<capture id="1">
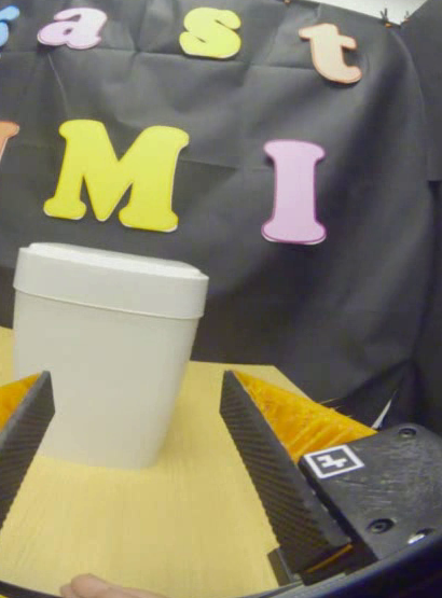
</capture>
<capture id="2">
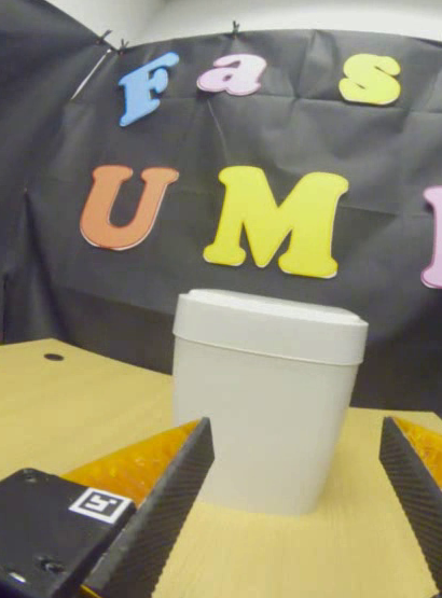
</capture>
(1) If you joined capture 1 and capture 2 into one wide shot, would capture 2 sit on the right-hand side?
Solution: no
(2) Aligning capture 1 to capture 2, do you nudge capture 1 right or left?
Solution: right
